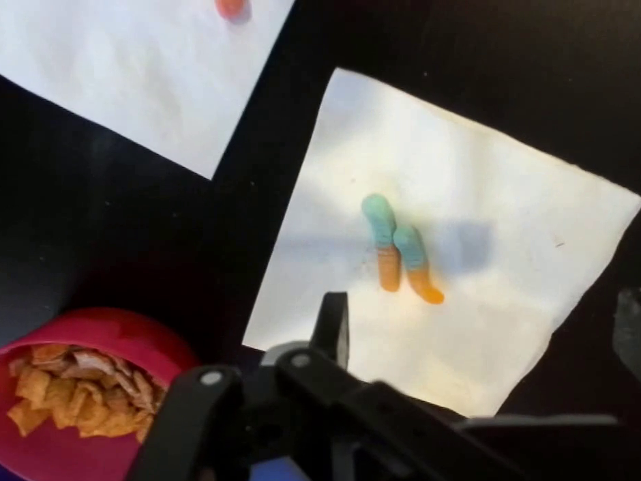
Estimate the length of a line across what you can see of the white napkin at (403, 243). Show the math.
Physical span ≈ 16.7 cm
Opposite edges: (289, 205), (577, 301)
Apparent span = √((577 - 289)² + (301 - 205)²) = 304 px
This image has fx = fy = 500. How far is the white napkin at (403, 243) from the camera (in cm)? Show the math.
Depth = focal length · physical span / apparent span = 500 · 16.7 / 304 = 27.5 cm
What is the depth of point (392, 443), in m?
0.081
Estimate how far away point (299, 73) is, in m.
0.222
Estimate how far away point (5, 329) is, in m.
0.291
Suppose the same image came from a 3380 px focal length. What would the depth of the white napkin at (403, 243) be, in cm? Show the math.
Depth = focal length · physical span / apparent span = 3380 · 16.7 / 304 = 185.7 cm
